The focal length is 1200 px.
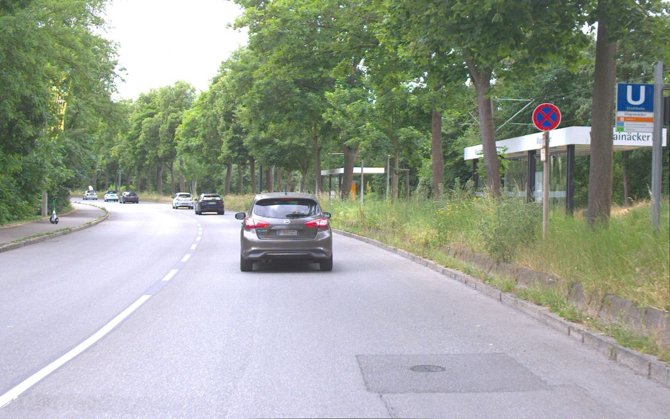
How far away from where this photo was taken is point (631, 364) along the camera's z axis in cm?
1054

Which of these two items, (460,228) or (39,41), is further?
(39,41)

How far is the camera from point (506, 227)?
66.9 ft

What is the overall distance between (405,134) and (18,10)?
45.1 feet

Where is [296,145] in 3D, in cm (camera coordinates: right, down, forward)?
(-221, -358, 7182)

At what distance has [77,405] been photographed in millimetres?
8740

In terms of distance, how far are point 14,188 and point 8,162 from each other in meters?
1.15

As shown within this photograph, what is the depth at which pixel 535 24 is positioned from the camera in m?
16.5

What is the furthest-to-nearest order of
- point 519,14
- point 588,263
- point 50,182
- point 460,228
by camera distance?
1. point 50,182
2. point 460,228
3. point 519,14
4. point 588,263

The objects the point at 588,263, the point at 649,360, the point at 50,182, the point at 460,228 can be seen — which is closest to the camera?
the point at 649,360

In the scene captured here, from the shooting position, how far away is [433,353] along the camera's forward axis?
38.7 ft

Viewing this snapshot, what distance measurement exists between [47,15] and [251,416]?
3544 cm

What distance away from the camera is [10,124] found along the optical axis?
39.5 m

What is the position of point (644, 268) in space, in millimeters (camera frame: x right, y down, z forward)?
(3238, 655, 12437)

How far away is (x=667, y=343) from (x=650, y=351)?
231mm

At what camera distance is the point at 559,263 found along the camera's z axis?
16.5 meters

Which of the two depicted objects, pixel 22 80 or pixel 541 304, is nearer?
pixel 541 304

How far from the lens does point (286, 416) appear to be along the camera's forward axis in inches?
331

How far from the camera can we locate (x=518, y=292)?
16655 mm

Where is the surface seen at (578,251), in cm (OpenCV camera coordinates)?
(324, 60, 1579)

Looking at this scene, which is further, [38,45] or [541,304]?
[38,45]

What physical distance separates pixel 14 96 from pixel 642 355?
29.2 m

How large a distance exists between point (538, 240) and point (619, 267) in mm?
5457
